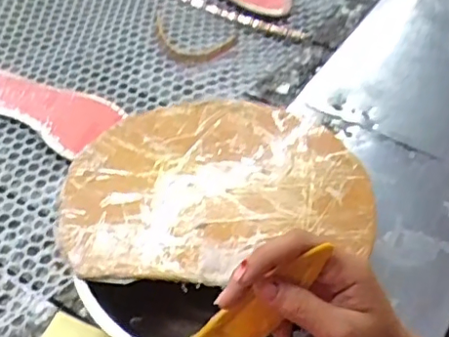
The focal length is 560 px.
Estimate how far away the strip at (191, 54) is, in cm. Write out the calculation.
Edge pixels: (154, 21), (237, 42)
True span ≈ 10.4 cm
Span in the image = √((237 - 154)² + (42 - 21)²) = 86 px
Depth = focal length × true span / span in the image = 560 × 10.4 / 86 = 67.7 cm
